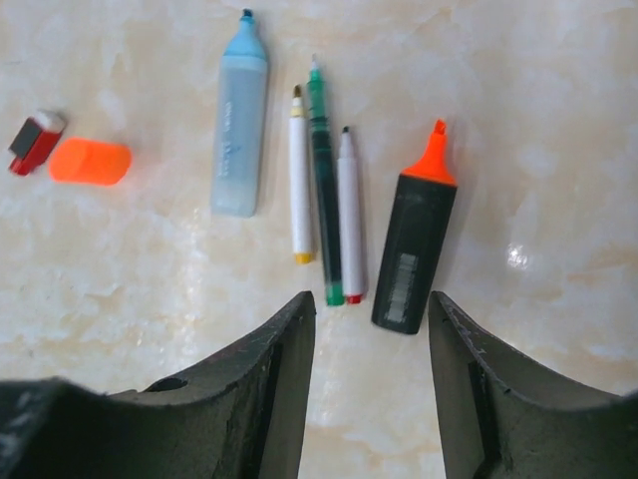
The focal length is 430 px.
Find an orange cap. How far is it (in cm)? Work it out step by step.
Pixel: (89, 162)
Edge pixels: (88, 183), (91, 141)
Span in pixels = √((91 − 88)² + (183 − 141)²) = 42 px
True span ≈ 2.2 cm
Depth = focal length × true span / span in pixels = 430 × 2.2 / 42 = 22.5 cm
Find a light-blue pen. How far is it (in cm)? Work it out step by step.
Pixel: (244, 67)
Edge pixels: (217, 111), (263, 114)
Span in pixels = √((263 − 217)² + (114 − 111)²) = 46 px
True span ≈ 2.2 cm
Depth = focal length × true span / span in pixels = 430 × 2.2 / 46 = 20.6 cm
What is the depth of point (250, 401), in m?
0.071
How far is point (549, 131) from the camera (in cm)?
19.8
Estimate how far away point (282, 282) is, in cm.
22.7
